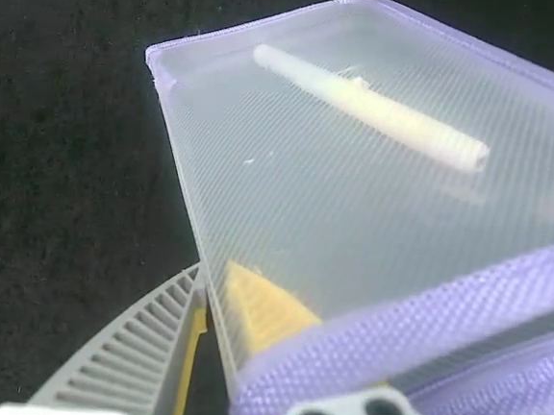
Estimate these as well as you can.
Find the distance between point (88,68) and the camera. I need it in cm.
26.2cm
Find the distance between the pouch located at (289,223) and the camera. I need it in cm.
18.2cm
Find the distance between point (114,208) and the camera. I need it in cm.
25.0cm
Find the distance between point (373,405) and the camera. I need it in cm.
6.6cm
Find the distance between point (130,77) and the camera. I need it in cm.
26.3cm
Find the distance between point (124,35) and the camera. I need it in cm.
26.4cm
